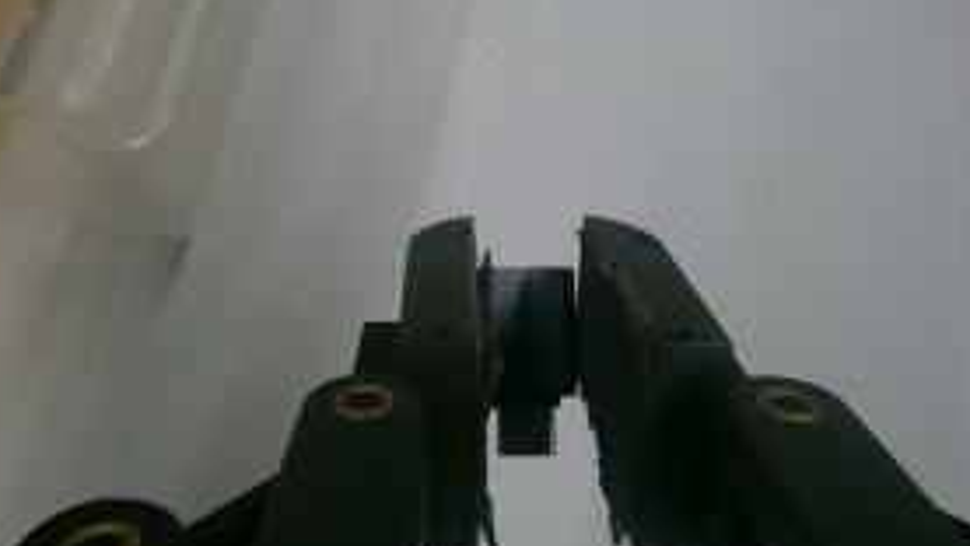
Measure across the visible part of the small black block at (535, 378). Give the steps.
Physical size ≈ 2.3 cm
Edges: (528, 268), (541, 453)
Size in the image = √((541 - 528)² + (453 - 268)²) = 185 px
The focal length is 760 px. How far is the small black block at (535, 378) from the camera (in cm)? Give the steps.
Distance from the camera = focal length × physical size / size in the image = 760 × 2.3 / 185 = 9.4 cm
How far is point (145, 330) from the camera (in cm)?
21.7
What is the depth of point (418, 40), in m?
0.246
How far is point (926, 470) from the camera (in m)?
0.206
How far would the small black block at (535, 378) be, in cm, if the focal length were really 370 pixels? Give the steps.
Distance from the camera = focal length × physical size / size in the image = 370 × 2.3 / 185 = 4.6 cm
